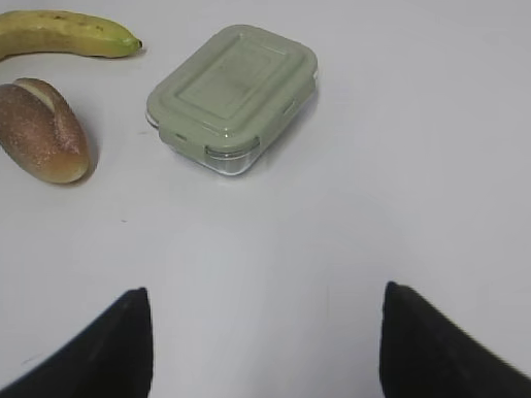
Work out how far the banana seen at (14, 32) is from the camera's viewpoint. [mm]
About 504 millimeters.
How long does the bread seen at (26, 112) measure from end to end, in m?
About 0.096 meters.
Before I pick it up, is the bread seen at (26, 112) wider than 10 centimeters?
No.
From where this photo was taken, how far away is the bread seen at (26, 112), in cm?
About 39.6 centimeters.
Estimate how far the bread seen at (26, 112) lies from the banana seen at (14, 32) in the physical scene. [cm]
About 16.0 centimeters.
